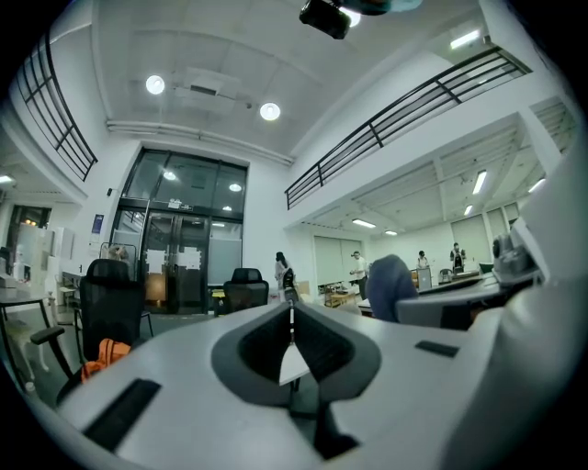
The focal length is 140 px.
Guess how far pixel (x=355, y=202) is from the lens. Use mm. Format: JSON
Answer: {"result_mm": 3149}
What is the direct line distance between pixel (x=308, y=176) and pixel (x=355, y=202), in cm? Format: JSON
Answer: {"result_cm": 148.3}
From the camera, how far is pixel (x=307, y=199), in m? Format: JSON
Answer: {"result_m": 3.376}
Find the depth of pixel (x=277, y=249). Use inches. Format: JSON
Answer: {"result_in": 158.3}
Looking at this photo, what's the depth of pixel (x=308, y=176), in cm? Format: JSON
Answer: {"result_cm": 371.7}
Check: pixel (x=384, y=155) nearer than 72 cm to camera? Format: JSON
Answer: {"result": false}
